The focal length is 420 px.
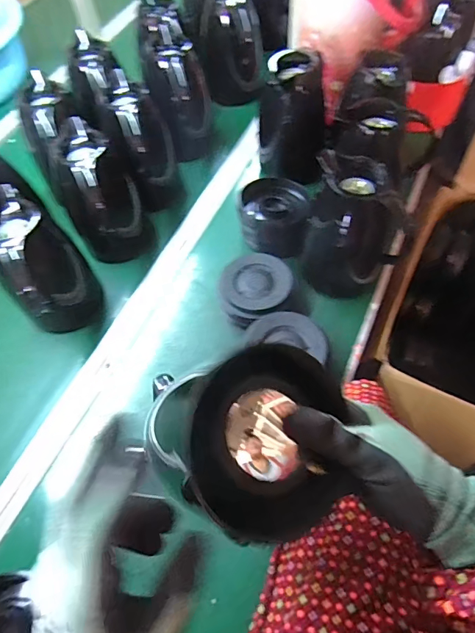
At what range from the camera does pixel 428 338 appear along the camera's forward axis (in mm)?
803

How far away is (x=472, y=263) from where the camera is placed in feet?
2.560

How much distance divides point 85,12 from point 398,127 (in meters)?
0.922

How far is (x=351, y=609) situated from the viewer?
36.6 cm

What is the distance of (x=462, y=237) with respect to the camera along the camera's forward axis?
789mm

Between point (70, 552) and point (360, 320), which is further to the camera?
point (360, 320)

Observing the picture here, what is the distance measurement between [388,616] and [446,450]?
333mm

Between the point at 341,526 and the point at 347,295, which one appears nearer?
the point at 341,526

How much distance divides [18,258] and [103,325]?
0.220 metres

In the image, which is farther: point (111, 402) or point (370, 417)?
point (111, 402)

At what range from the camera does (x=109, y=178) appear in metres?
0.654

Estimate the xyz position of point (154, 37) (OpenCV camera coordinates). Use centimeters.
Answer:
(-15.2, -51.4, 76.7)

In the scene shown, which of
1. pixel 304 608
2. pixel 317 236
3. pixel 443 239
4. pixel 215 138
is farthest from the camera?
pixel 215 138

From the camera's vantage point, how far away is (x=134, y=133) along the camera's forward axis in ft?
2.119

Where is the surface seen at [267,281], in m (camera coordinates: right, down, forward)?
(0.047, -0.055, 0.655)

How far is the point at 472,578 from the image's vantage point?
0.272 meters

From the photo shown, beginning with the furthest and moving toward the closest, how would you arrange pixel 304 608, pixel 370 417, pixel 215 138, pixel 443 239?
pixel 215 138
pixel 443 239
pixel 304 608
pixel 370 417

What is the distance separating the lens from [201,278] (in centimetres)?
72.9

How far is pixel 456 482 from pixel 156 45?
2.705ft

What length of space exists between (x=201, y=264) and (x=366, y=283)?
0.286 meters

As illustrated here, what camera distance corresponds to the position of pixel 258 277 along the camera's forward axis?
2.163 ft

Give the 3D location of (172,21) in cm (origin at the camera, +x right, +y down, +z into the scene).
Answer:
(-12.4, -56.2, 79.2)

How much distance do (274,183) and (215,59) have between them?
40.6cm
